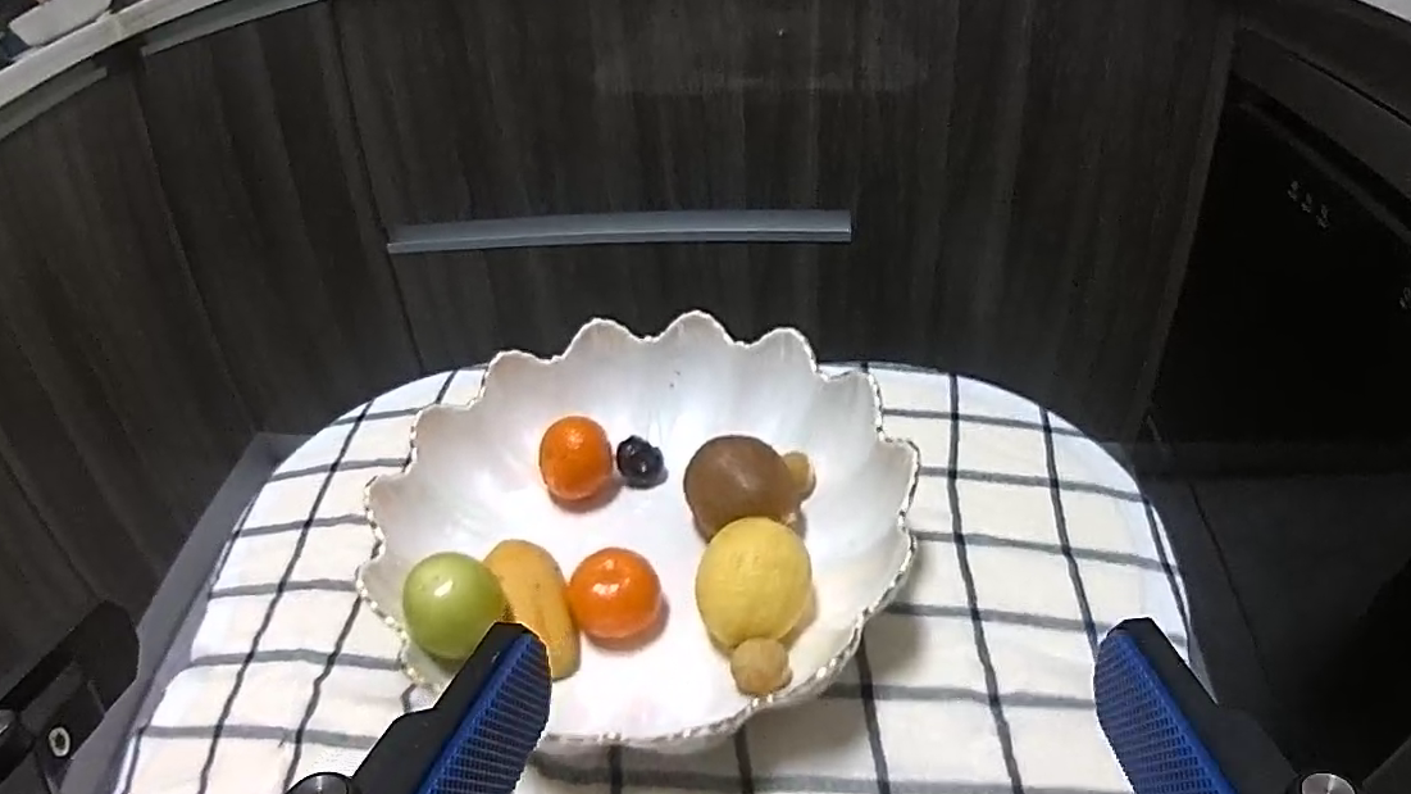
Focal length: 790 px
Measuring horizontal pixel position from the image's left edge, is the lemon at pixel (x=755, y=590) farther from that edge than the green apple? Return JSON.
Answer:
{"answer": "yes"}
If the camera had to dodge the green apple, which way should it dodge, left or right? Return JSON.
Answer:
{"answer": "right"}
